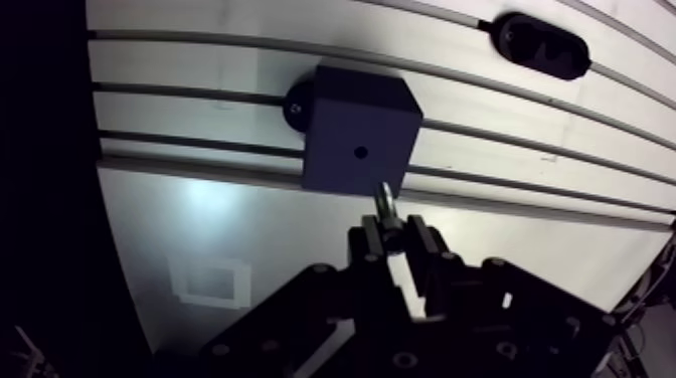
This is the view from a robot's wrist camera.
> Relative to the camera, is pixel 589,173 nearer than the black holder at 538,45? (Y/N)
N
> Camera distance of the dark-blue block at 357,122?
Close to 0.257 meters.
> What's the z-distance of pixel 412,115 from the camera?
The camera is 0.254 meters from pixel 412,115.
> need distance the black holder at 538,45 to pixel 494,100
Around 0.075 meters, point to point.
